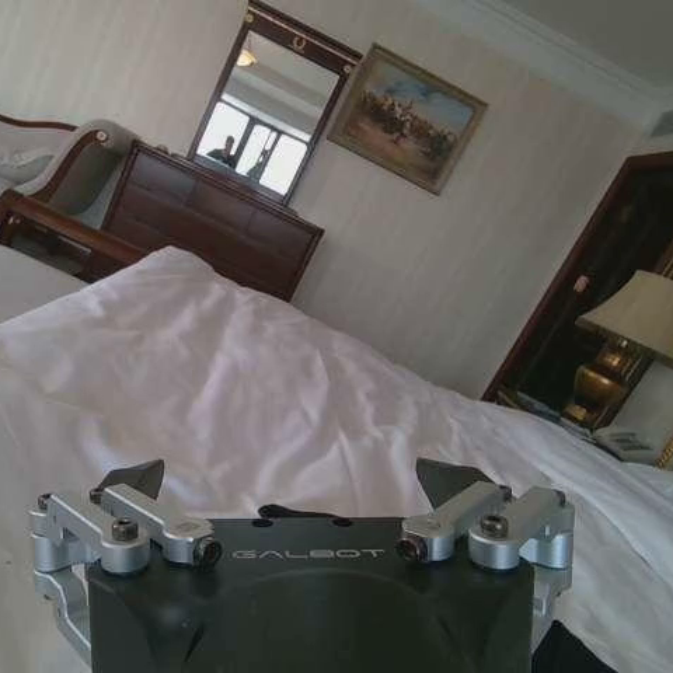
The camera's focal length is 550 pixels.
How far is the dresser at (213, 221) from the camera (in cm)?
300.1
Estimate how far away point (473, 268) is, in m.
3.58
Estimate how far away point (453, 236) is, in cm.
352.8
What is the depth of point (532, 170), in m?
3.43
